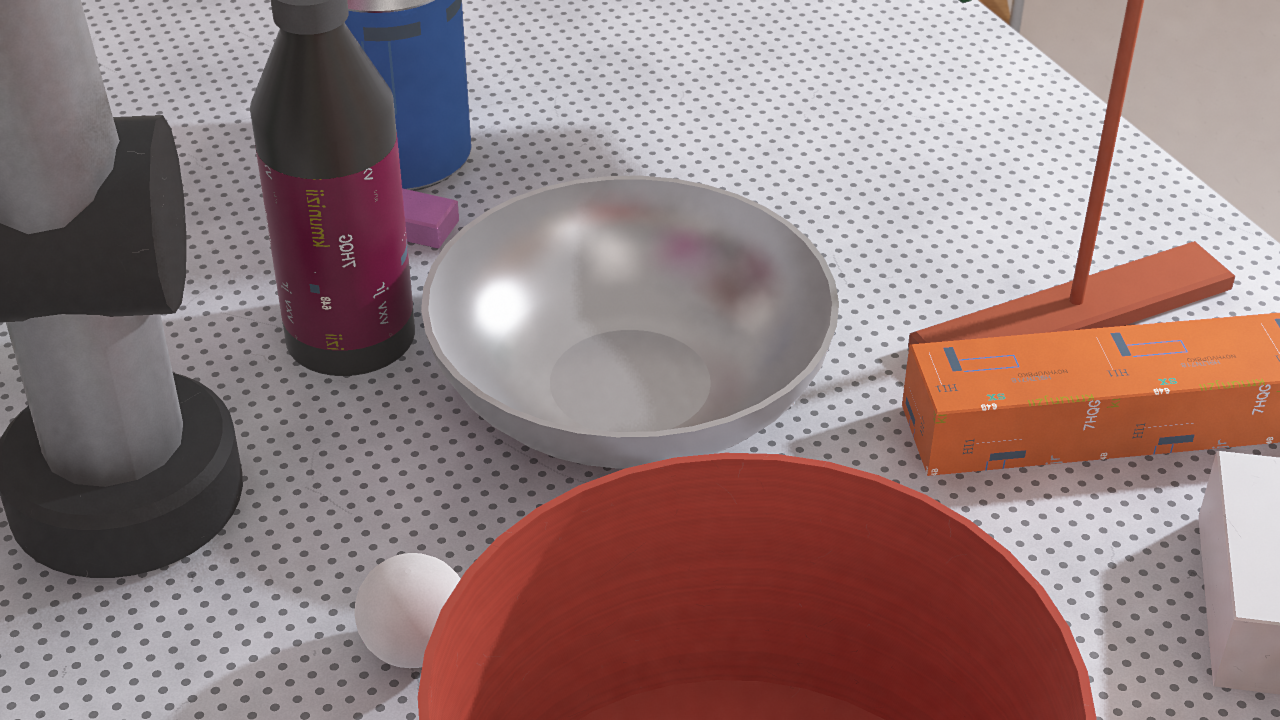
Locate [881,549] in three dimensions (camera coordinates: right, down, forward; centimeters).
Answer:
(8.2, 6.5, 64.3)

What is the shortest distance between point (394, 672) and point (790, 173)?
369 mm

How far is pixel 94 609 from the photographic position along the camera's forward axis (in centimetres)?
73.5

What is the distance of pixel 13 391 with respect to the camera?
2.730 feet

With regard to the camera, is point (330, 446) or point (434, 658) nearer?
point (434, 658)

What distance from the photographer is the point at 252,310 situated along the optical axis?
0.876 meters

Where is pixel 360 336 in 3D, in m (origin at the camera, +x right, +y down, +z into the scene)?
(-0.123, -0.010, 0.828)

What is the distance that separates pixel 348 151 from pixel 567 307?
5.64 inches

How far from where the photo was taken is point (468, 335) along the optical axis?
827 millimetres

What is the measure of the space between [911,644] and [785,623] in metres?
0.048

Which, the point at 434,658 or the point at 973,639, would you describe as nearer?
the point at 434,658

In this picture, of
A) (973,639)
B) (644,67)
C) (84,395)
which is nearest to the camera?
(973,639)

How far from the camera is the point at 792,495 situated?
643mm

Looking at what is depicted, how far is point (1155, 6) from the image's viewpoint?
246.1cm

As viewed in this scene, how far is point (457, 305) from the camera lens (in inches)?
32.66

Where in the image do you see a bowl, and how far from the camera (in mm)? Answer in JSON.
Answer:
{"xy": [630, 318], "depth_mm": 865}

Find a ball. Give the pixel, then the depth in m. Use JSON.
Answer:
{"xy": [403, 606], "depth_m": 0.686}

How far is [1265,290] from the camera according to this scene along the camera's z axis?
89.0 cm

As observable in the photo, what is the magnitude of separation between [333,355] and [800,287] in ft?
0.683
